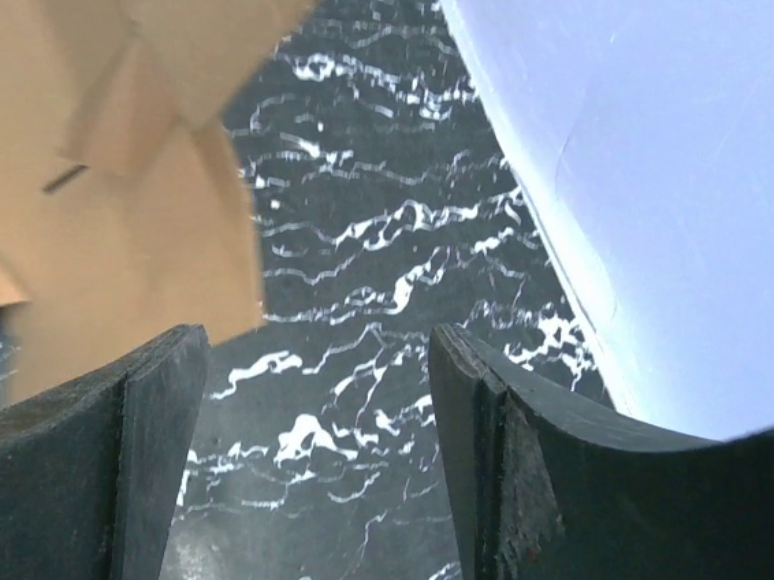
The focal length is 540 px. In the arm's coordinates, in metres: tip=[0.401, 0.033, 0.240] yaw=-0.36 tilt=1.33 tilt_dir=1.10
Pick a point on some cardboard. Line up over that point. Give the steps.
Cardboard: at (78, 201)
Spot straight below the gripper: (182, 438)
Gap right in the image ≈ -0.078 m
Gap up in the image ≈ 0.110 m
Image right, in the arm's axes = (cos(yaw), sin(yaw)) = (cos(-0.36), sin(-0.36)) = (0.936, -0.352)
Image up, in the arm's axes = (-sin(yaw), cos(yaw)) = (0.352, 0.936)
Move = gap right × image right + gap up × image up = -0.078 × (0.936, -0.352) + 0.110 × (0.352, 0.936) = (-0.034, 0.130) m
Target = tip + move = (0.401, 0.033) + (-0.034, 0.130) = (0.367, 0.163) m
Distance to move = √((-0.034)² + 0.130²) = 0.134 m
Lined up before moving (within 0.02 m)? 0.134 ≥ 0.02, so no
